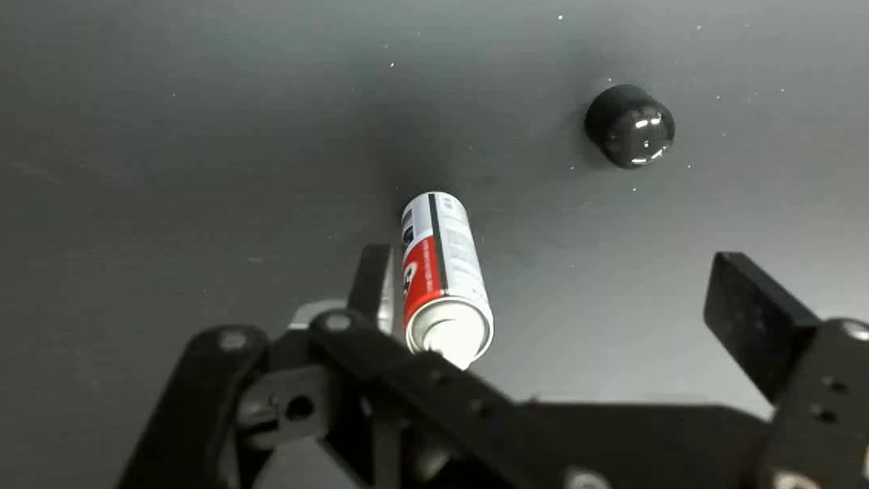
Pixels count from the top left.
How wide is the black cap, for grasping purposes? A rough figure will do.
Best guess: 6 cm.

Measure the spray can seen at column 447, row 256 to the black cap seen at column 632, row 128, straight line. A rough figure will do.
Somewhere around 15 cm.

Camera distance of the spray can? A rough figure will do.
The camera is 37 cm from the spray can.

